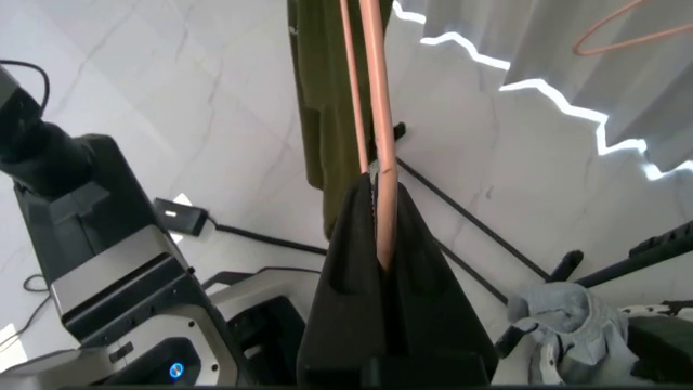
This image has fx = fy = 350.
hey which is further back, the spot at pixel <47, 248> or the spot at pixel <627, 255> spot at pixel <627, 255>
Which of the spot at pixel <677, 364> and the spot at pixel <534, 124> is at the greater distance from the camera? spot at pixel <534, 124>
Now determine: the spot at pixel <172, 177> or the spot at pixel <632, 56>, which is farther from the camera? spot at pixel <172, 177>
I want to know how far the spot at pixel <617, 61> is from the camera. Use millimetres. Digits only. 1052
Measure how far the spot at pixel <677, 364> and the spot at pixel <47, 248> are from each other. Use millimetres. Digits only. 1255
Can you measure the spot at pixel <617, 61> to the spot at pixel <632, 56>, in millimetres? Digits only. 39
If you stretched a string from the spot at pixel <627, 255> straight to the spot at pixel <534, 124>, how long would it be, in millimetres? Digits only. 526
